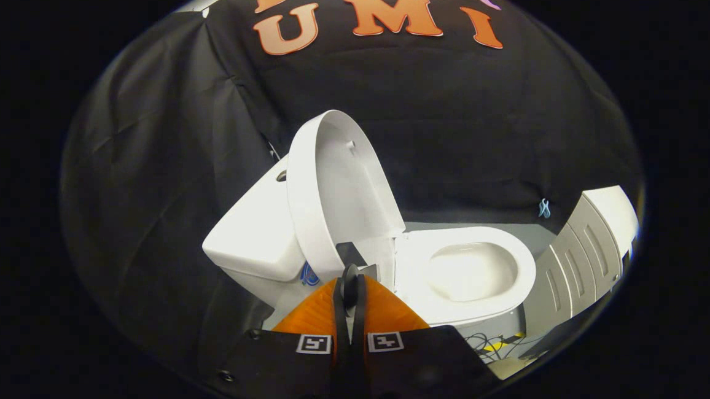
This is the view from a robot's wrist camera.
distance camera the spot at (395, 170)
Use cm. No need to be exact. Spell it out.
One hundred one centimetres
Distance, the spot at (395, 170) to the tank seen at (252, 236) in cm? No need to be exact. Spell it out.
Ninety-one centimetres
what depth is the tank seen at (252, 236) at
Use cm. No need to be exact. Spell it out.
Eighteen centimetres
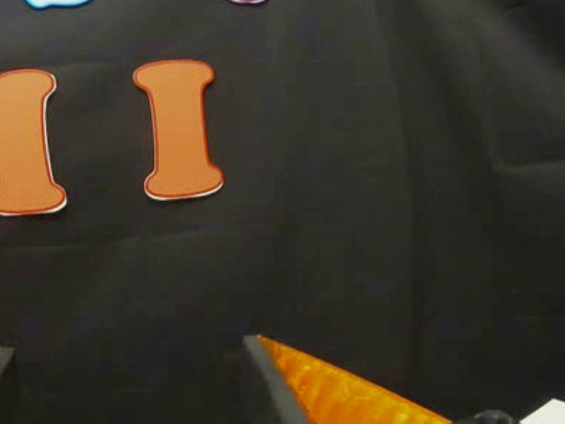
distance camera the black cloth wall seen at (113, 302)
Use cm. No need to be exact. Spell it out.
Ninety centimetres
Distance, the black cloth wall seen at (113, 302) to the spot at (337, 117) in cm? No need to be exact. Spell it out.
Sixty-eight centimetres
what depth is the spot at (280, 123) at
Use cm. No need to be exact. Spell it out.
One hundred three centimetres
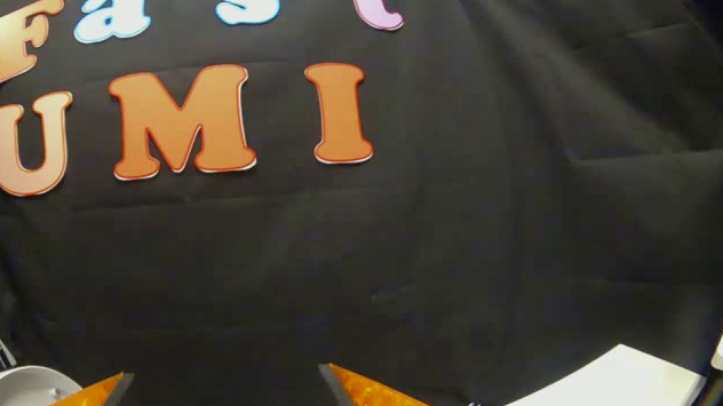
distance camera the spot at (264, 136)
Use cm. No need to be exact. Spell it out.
Ninety-four centimetres
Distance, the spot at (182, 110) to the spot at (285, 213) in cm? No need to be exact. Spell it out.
Forty-one centimetres
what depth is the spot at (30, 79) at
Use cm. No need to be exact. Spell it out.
Seventy-two centimetres
